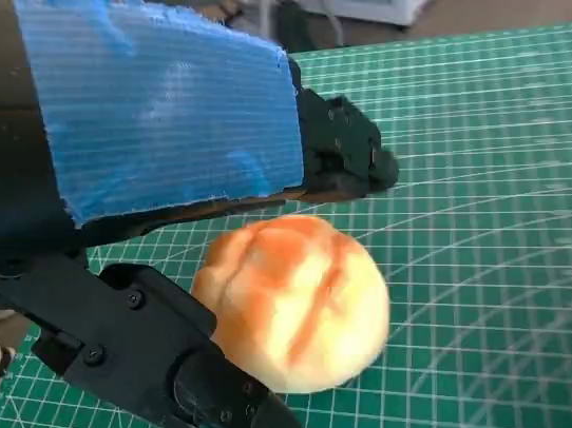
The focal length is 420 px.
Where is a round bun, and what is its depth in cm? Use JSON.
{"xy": [291, 304], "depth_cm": 14.2}
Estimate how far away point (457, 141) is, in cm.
22.3
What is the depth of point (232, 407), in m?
0.097
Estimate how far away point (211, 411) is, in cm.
9.2
